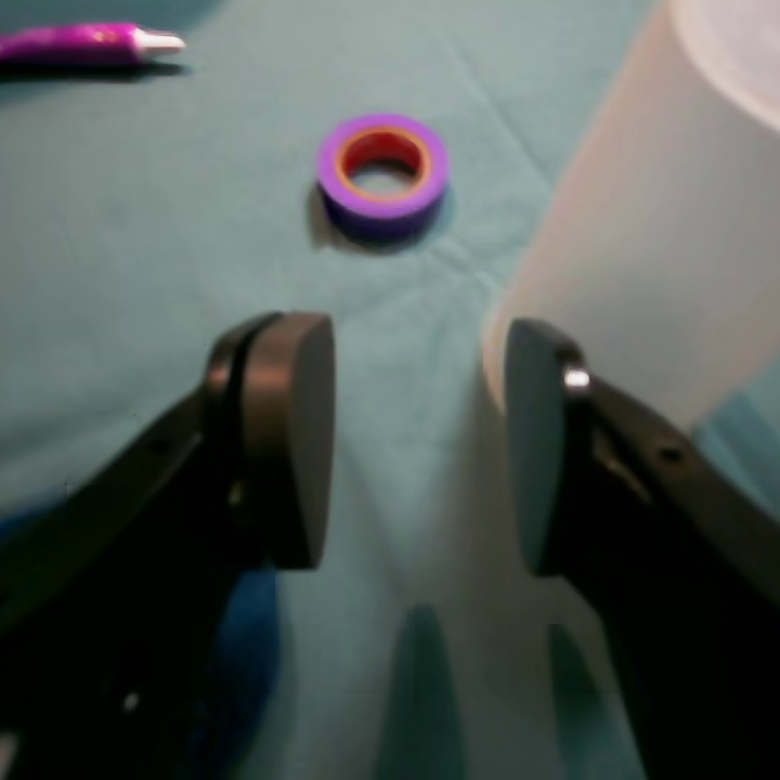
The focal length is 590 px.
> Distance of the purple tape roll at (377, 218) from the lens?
21.0 cm from the camera.
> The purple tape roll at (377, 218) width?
4.6 cm wide.
